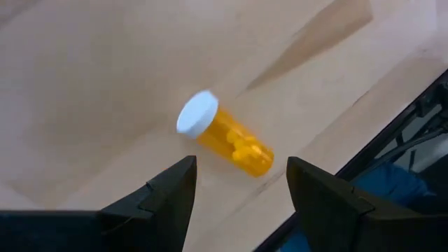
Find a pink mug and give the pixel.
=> not in this picture
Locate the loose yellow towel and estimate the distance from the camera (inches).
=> no loose yellow towel in this image
